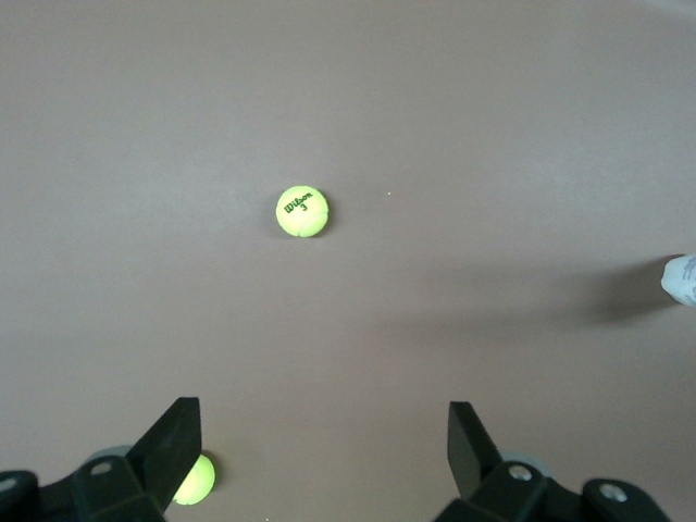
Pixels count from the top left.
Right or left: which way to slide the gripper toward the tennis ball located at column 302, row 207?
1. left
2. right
1
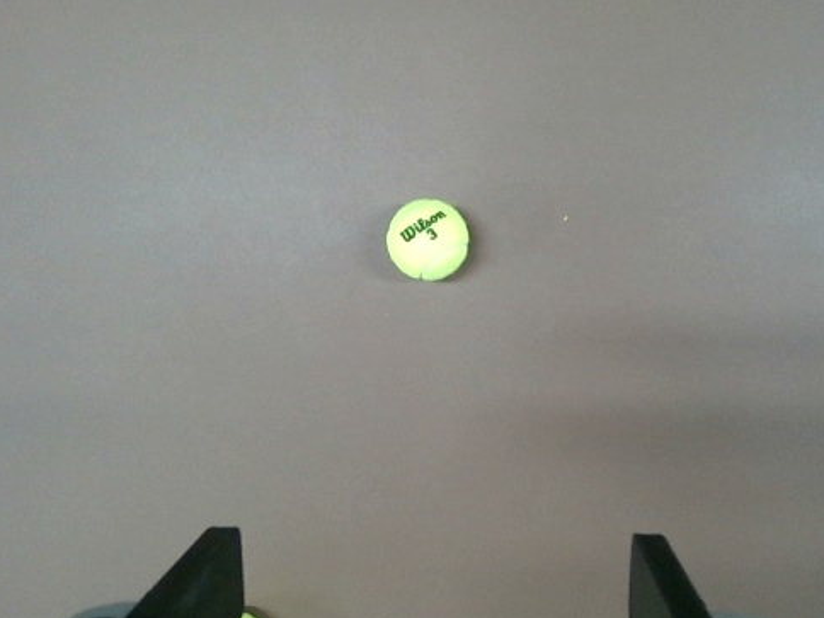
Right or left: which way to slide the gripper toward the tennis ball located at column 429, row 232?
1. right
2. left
2
